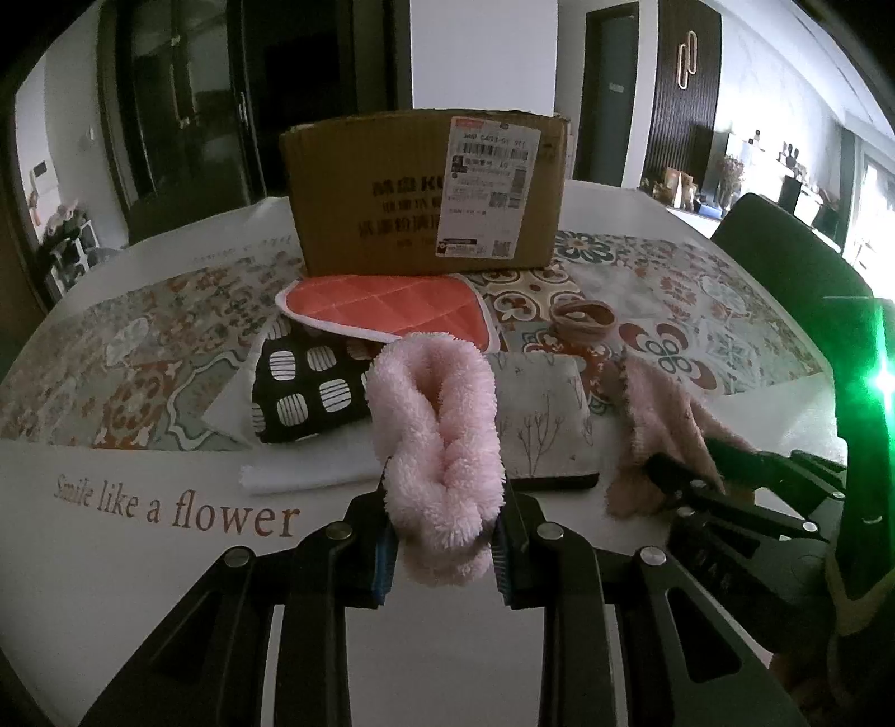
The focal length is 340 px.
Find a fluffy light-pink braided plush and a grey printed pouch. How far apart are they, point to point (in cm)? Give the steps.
Fluffy light-pink braided plush: at (439, 442), depth ≈ 10.0 cm
Grey printed pouch: at (540, 425), depth ≈ 18.0 cm
Offset across the image ≈ 5.4 cm
Depth offset = 18.0 − 10.0 = 8.0 cm
Straight-line distance = √(offset across the image² + depth offset²) = √(5.4² + 8.0²) = 9.7 cm
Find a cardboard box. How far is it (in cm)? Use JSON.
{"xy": [425, 190], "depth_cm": 24.9}
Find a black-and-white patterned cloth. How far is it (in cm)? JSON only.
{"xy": [308, 386], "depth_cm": 17.7}
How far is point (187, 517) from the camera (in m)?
0.152
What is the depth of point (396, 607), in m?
0.131
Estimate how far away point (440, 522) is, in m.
0.080
